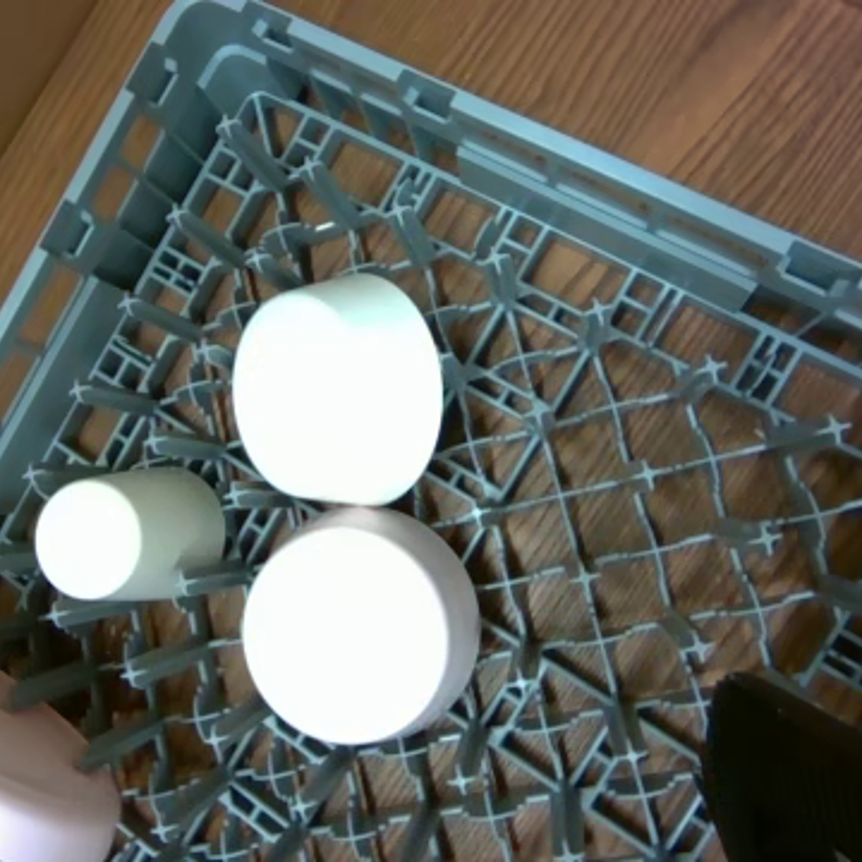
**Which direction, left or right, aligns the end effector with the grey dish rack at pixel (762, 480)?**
Right!

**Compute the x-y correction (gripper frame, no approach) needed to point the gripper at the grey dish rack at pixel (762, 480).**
8.5 in to the right, then 4.5 in down

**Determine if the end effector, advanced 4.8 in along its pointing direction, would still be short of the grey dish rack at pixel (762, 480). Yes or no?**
Yes

